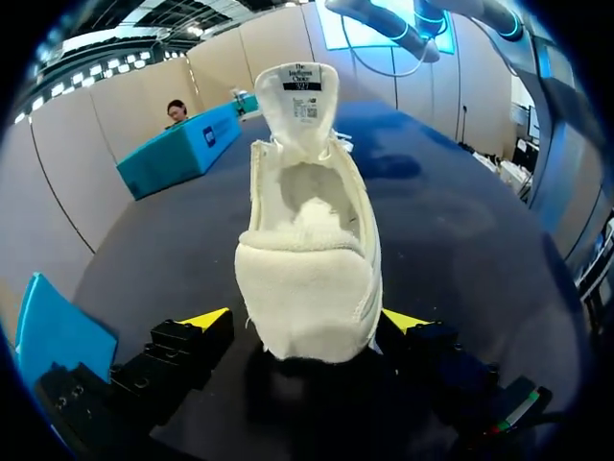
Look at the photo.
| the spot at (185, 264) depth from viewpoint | 0.230 metres |
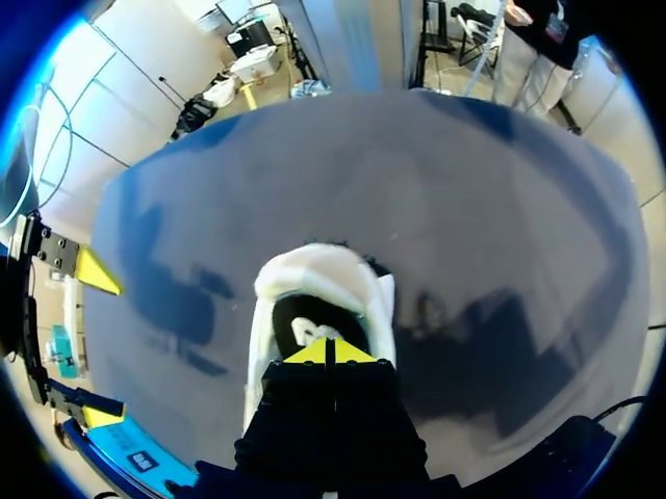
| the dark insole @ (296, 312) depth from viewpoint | 0.118 metres |
